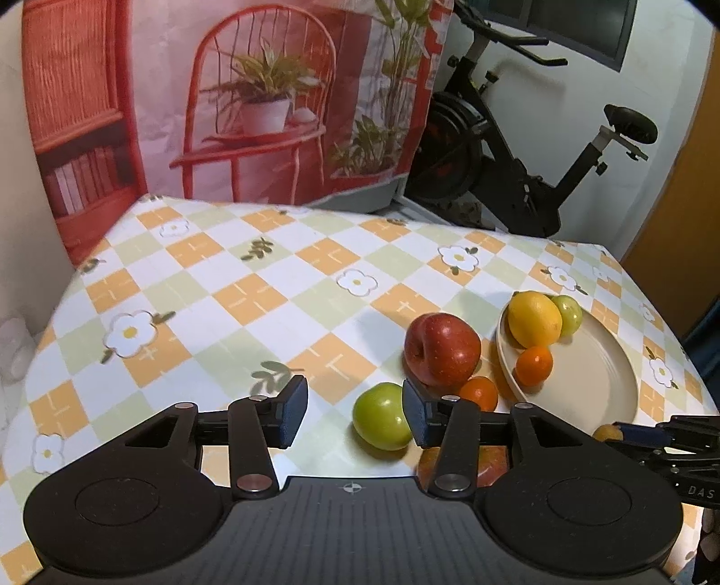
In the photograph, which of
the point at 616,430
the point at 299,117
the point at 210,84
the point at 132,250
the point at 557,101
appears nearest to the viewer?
the point at 616,430

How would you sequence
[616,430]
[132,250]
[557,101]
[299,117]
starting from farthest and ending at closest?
[557,101] > [299,117] > [132,250] > [616,430]

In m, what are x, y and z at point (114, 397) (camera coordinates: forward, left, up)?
(0.218, 0.196, -0.076)

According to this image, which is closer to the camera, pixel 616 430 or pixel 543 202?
pixel 616 430

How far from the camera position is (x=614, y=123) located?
0.71 m

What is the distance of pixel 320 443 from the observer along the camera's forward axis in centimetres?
23.2

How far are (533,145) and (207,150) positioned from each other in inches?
51.51

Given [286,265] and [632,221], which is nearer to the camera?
[286,265]

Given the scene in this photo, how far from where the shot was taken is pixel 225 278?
0.34 m

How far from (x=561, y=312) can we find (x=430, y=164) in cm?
117.8

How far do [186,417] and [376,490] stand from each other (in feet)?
0.20

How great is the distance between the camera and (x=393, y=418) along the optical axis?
21.3cm

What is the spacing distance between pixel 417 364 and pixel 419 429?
15.3cm

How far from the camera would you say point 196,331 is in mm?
282

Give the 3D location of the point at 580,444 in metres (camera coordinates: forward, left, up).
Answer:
(0.065, -0.058, -0.035)

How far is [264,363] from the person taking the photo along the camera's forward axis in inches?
10.74

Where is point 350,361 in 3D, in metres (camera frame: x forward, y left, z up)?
(0.289, 0.002, -0.049)

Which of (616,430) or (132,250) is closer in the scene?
(616,430)

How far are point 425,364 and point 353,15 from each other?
2.969 ft

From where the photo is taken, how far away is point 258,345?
0.933 ft

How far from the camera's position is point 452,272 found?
0.41 metres

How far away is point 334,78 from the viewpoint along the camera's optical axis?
765mm

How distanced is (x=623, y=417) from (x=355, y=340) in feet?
0.98
